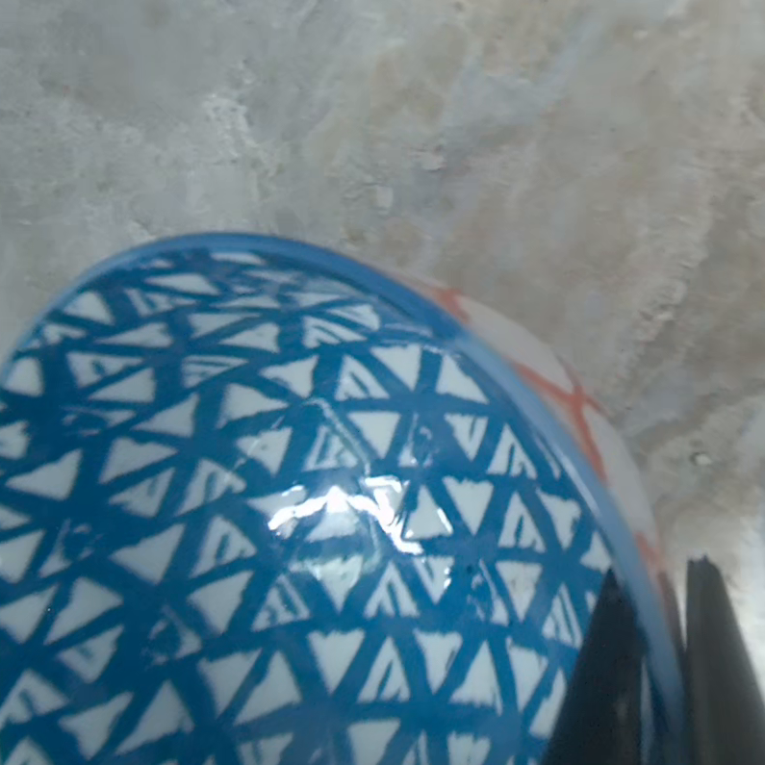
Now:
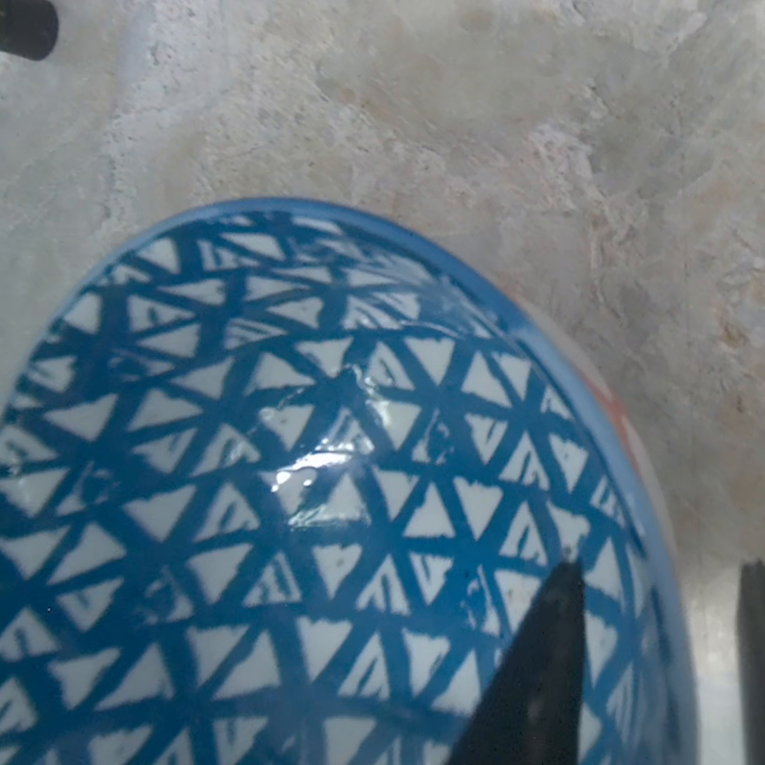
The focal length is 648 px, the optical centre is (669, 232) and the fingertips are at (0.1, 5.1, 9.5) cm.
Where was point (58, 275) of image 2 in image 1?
out of view
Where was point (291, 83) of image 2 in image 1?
[20, 86]
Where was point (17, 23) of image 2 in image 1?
out of view
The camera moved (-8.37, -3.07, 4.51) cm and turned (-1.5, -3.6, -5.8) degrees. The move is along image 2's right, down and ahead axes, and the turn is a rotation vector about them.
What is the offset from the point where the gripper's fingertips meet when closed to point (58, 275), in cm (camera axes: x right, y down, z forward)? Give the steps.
Match in image 1: out of view, so can't triangulate
Depth ≈ 17.8 cm
Right of the camera = (x - centre x) · depth / focal length = (58 - 669) · 17.8 / 648 = -16.8 cm
Down from the camera = (y - centre y) · depth / focal length = (275 - 232) · 17.8 / 648 = 1.2 cm
Offset = (right, down, depth) - fingertips = (-16.8, 1.2, 17.8) - (0.1, 5.1, 9.5) = (-16.9, -3.9, 8.3) cm
Is that point where the fingertips would close? no
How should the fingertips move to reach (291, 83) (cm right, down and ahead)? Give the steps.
Match in image 1: (20, 86)
Lens distortion: small
Corrected for the turn = (20, 86) rotated by (1.5, 3.6, 5.8) degrees = (110, 17)
Shift in x = 110 - 291 = -181 px
Pixels from centre = 110 - 669 = -559 px
Depth = (focal length · move right - pixels from centre · move ahead) / shift = (648 · (-8.37) - (-559) · 4.51) / (-181) = (-5423.76 - (-2521.09)) / (-181) = -2902.67 / (-181) = 16.0 cm
Right of the camera ≈ -9.3 cm
Down from the camera ≈ -3.4 cm
Offset = (right, down, depth) - fingertips = (-9.3, -3.4, 16.0) - (0.1, 5.1, 9.5) = (-9.4, -8.5, 6.5) cm
Is that point where the fingertips would close? no
